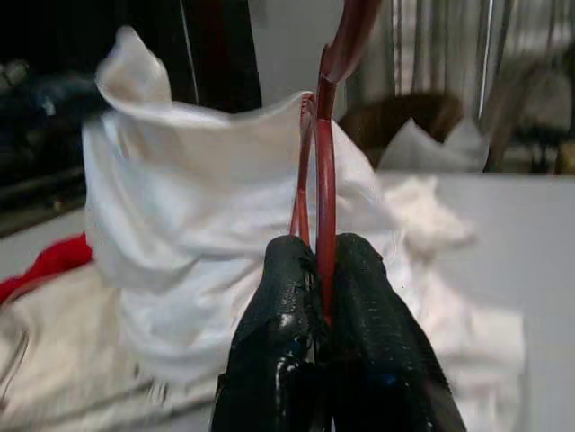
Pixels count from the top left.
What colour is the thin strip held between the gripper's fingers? It is a dark red or reddish-brown colour.
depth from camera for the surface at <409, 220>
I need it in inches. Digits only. 19.7
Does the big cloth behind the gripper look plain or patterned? It looks plain, with soft folds and no printed pattern.
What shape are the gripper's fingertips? They are rounded at the ends and get wider toward the bottom of the photo.
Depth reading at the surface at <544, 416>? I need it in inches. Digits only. 9.5
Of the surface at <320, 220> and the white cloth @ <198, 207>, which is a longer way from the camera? white cloth @ <198, 207>
